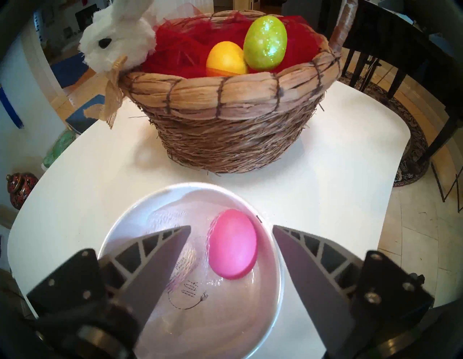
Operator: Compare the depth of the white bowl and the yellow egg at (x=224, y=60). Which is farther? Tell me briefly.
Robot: The yellow egg is further.
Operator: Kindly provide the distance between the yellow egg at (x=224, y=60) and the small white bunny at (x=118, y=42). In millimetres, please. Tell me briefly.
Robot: 83 millimetres
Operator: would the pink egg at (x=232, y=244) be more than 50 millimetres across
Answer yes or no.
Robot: no
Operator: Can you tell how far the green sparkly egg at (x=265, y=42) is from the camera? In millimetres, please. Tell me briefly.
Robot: The depth is 120 millimetres.
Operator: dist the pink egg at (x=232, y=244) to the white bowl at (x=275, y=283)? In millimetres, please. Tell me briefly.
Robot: My estimate is 39 millimetres.
